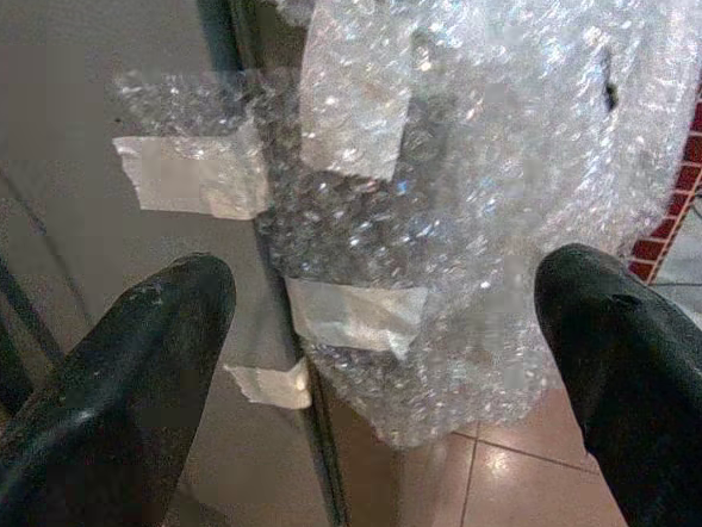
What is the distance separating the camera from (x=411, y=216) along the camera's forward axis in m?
0.168

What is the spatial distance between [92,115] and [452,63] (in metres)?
0.150

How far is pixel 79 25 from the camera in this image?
0.577 feet

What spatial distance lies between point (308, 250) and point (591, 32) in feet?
0.419

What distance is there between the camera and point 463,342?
21.8 centimetres

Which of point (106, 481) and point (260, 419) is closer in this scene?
point (106, 481)

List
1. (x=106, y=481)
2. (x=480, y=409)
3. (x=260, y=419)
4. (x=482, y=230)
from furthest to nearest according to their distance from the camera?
(x=260, y=419), (x=480, y=409), (x=482, y=230), (x=106, y=481)

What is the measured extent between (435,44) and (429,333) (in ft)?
0.362

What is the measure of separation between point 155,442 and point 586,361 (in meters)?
0.067

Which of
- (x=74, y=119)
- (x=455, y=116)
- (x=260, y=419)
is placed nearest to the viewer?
(x=455, y=116)

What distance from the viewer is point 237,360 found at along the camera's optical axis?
29.6 centimetres

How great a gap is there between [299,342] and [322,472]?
0.177m

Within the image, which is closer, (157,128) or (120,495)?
(120,495)

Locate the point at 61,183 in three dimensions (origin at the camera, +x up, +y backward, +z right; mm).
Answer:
(40, -242, -144)

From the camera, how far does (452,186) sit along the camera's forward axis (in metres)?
0.165

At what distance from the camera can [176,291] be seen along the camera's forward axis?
0.257ft

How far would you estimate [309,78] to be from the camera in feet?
0.461

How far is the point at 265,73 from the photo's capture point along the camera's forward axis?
156 mm

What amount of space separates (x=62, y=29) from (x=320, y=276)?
0.134m

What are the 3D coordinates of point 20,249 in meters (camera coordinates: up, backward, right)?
(0.008, -0.299, -0.203)

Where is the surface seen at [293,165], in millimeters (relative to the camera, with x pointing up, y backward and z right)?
(34, -168, -20)

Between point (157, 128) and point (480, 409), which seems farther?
point (480, 409)

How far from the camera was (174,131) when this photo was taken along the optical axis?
7.36 inches
